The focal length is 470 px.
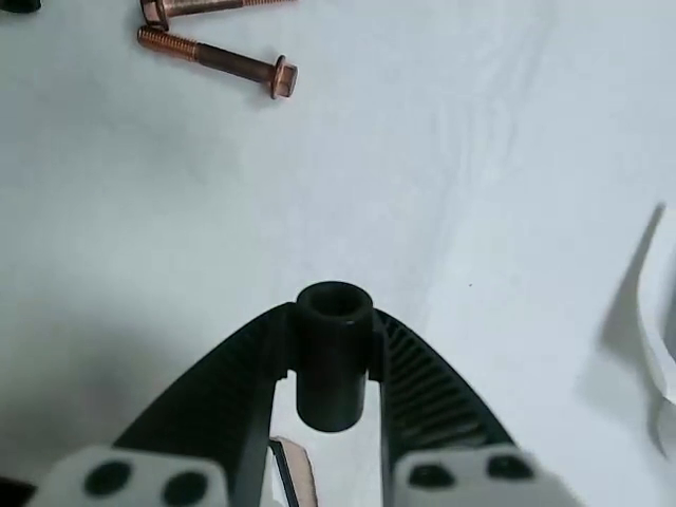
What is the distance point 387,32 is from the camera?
241 millimetres

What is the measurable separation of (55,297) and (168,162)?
85 millimetres

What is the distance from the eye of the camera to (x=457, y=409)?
96mm

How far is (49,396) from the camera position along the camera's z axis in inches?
9.27

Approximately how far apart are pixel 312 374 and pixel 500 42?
206 millimetres

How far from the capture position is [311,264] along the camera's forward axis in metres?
0.247

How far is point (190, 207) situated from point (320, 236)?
66 millimetres

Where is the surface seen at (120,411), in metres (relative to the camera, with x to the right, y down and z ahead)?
(-0.114, 0.079, 0.240)

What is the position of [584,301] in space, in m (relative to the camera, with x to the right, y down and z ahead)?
(0.134, 0.027, 0.271)

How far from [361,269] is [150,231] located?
0.107 m

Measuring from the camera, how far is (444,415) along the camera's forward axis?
0.308ft

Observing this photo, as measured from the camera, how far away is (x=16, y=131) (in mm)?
221

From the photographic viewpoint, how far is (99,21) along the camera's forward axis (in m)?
0.222

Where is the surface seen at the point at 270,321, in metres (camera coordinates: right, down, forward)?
(-0.021, 0.019, 0.131)

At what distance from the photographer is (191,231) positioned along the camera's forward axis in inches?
9.33

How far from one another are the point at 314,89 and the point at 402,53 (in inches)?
1.94

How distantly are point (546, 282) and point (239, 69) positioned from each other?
0.197 m

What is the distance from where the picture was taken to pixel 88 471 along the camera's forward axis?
0.074 m
